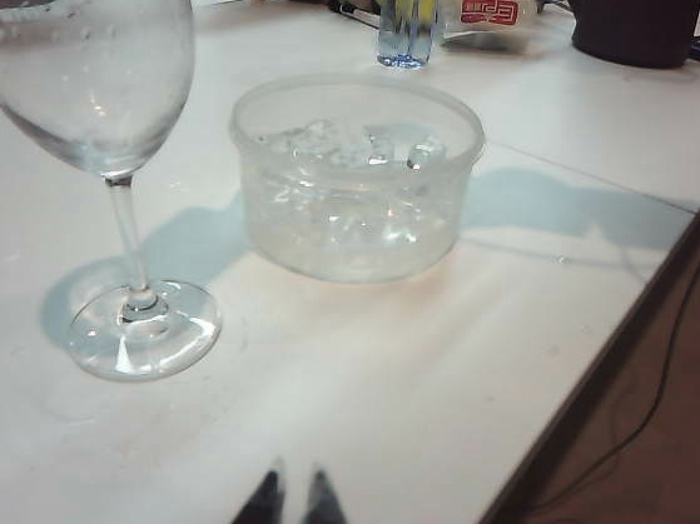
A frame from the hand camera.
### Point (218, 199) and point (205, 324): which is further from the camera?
Point (218, 199)

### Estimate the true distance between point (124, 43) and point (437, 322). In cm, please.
20.2 cm

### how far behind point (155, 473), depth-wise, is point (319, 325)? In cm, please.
7.5 cm

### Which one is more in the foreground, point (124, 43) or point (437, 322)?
Point (124, 43)

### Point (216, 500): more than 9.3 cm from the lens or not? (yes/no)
Yes

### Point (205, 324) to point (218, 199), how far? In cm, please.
13.3 cm

